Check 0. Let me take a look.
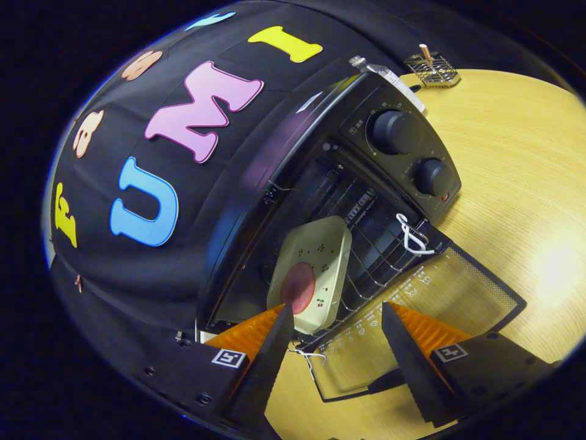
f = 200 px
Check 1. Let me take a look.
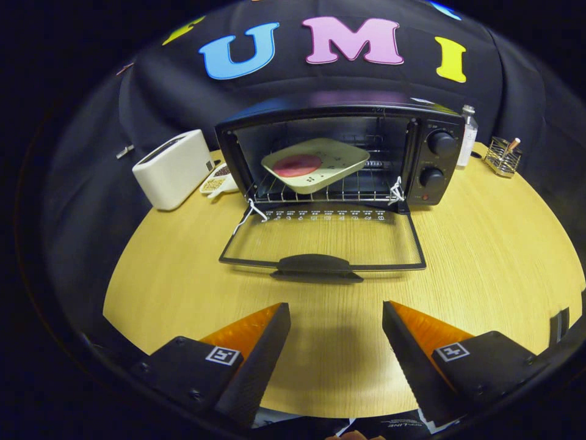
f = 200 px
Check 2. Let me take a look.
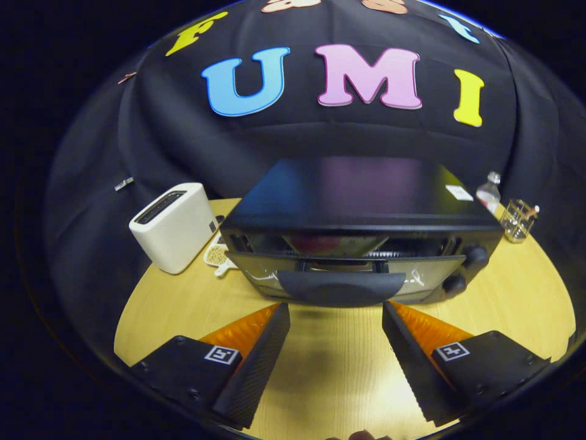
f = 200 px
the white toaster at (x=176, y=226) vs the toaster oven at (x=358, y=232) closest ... toaster oven
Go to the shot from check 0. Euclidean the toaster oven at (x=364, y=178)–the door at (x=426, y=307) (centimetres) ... 17.3
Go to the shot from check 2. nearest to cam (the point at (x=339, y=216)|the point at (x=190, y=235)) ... point at (x=339, y=216)
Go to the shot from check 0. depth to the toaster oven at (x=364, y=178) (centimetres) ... 13.3
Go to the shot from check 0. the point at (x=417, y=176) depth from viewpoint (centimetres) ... 13.5
